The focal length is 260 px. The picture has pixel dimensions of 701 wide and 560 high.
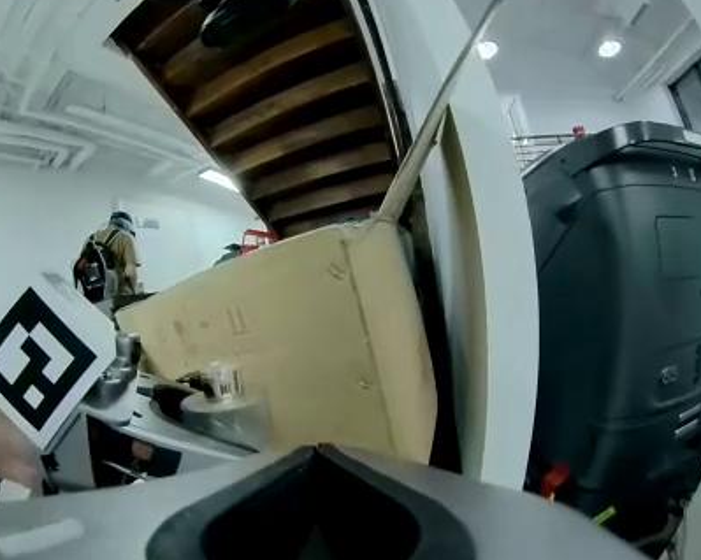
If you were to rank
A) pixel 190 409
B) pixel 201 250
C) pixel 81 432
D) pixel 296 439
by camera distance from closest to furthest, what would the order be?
pixel 81 432, pixel 190 409, pixel 296 439, pixel 201 250

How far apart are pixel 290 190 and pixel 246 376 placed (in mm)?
2016

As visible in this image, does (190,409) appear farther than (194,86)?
No

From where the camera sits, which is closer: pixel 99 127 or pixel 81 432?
pixel 81 432

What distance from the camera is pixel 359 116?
5.275ft

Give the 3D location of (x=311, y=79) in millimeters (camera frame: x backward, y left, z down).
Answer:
(-1437, 203, -1229)

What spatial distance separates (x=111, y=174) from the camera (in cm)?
192.7

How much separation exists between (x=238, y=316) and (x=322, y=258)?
13.0 cm

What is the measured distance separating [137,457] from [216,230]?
12.050 feet

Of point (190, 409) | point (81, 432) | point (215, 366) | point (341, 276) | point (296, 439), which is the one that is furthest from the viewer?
point (296, 439)

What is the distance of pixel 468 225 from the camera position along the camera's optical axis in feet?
1.725

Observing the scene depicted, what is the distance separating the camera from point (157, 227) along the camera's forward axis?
7.994 ft

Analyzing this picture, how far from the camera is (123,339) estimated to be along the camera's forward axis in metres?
0.136

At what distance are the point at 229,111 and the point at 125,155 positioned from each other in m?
1.536

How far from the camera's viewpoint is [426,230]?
2.214m

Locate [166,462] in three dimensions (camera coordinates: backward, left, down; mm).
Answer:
(-102, 98, 97)

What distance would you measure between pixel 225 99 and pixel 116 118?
0.929m

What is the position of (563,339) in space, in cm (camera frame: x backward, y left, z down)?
(-54.5, -51.0, 12.7)

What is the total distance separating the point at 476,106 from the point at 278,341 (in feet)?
1.671

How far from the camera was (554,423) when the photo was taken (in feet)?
1.770

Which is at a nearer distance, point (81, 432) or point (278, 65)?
point (81, 432)

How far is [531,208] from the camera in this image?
0.607 meters

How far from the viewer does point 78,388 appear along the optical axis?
0.260 ft
